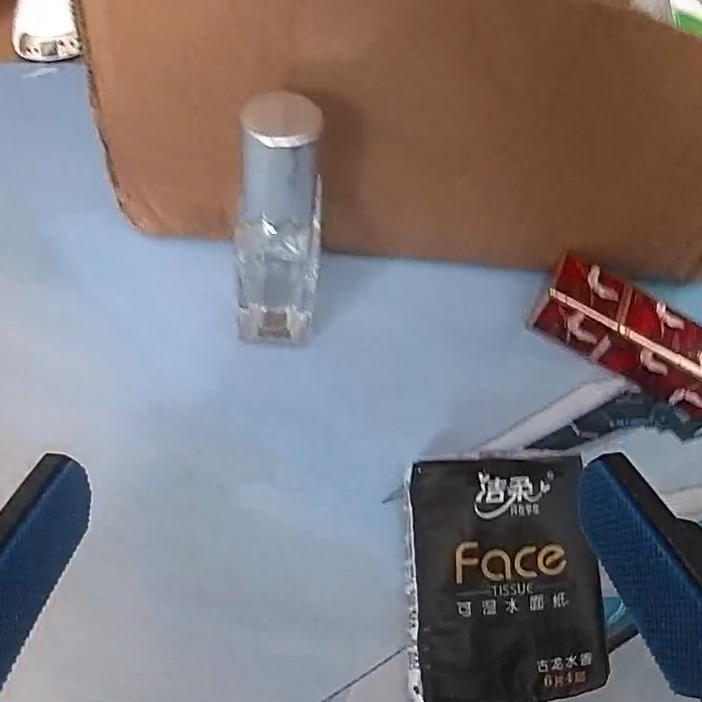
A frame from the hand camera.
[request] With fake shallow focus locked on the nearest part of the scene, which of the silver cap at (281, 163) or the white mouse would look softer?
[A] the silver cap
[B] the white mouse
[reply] B
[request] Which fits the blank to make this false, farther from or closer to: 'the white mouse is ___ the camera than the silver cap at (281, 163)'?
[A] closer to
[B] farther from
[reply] A
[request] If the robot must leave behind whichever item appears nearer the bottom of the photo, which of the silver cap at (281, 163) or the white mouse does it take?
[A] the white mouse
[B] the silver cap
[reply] A
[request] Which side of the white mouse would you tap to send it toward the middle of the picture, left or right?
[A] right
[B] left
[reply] B
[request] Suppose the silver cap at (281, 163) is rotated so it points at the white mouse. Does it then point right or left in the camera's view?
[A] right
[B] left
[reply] B
